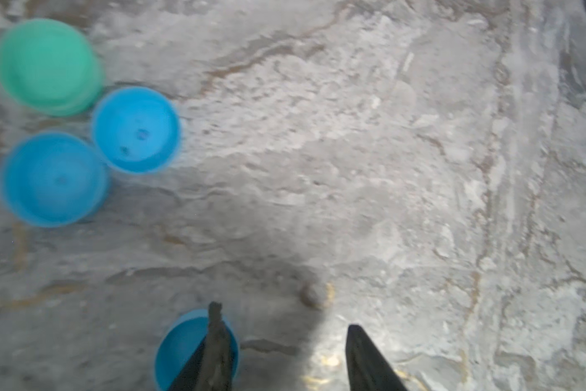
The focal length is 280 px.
What forward distance along the gripper's axis separates the fingertips from the green cap at (47,66)? Tell me briefly.
Answer:
Approx. 3.1 cm.
Give the straight-line distance between the blue cap at (180,351) and the tool tip. Tell me briefly.
Answer:
Around 3.6 cm to the blue cap at (180,351).
Operator check: the green cap at (47,66) left or right of TCP? Tell me briefly.
Answer:
I'd say left.
Need the vertical delta between the gripper's pointing axis and the green cap at (47,66) in tool coordinates. Tell me briefly.
Answer:
A correction of 7.8 cm up.
